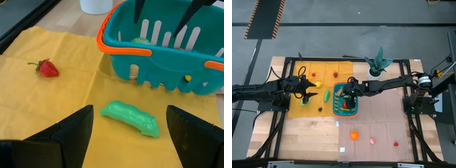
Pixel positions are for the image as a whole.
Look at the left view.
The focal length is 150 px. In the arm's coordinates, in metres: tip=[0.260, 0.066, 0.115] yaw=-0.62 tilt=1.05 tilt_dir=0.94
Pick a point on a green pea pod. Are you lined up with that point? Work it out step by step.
Green pea pod: at (129, 118)
Where the gripper would land, going straight down: (123, 156)
Gap right in the picture ≈ 0.010 m
Gap up in the picture ≈ 0.046 m
Picture right, in the arm's axes = (cos(yaw), sin(yaw)) = (cos(-0.62), sin(-0.62)) = (0.814, -0.581)
Picture up, in the arm's axes = (-sin(yaw), cos(yaw)) = (0.581, 0.814)
Move = gap right × picture right + gap up × picture up = 0.010 × (0.814, -0.581) + 0.046 × (0.581, 0.814) = (0.035, 0.032) m
Goal = tip + move = (0.260, 0.066) + (0.035, 0.032) = (0.295, 0.098) m
Distance to move = √(0.035² + 0.032²) = 0.047 m
Lined up (within 0.02 m)? 0.047 ≥ 0.02, so no
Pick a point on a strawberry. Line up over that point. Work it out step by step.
Strawberry: at (46, 69)
Where the gripper would land, going straight down: (123, 156)
Gap right in the picture ≈ -0.135 m
Gap up in the picture ≈ 0.139 m
Picture right, in the arm's axes = (cos(yaw), sin(yaw)) = (cos(-0.62), sin(-0.62)) = (0.814, -0.581)
Picture up, in the arm's axes = (-sin(yaw), cos(yaw)) = (0.581, 0.814)
Move = gap right × picture right + gap up × picture up = -0.135 × (0.814, -0.581) + 0.139 × (0.581, 0.814) = (-0.029, 0.192) m
Goal = tip + move = (0.260, 0.066) + (-0.029, 0.192) = (0.231, 0.258) m
Distance to move = √((-0.029)² + 0.192²) = 0.194 m
Lined up to begin with (within 0.02 m)? 0.194 ≥ 0.02, so no
